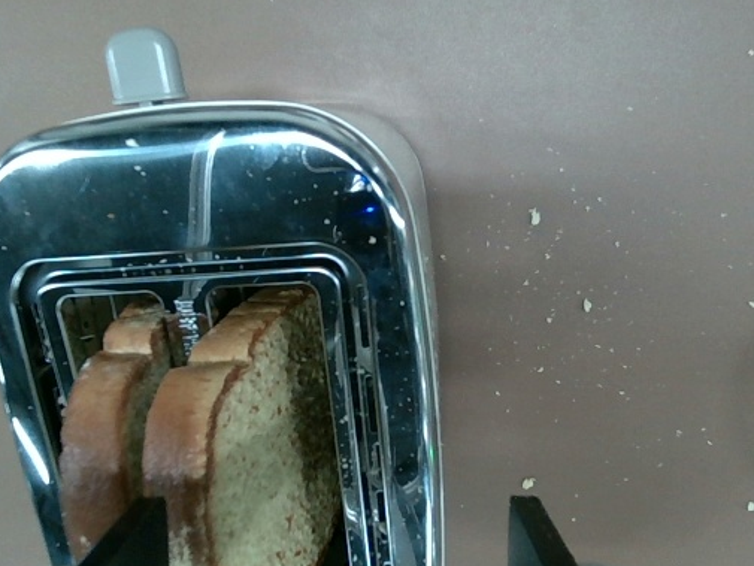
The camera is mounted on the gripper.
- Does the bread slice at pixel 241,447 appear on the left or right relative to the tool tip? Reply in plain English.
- To reach the bread slice at pixel 241,447, the hand has to go left.
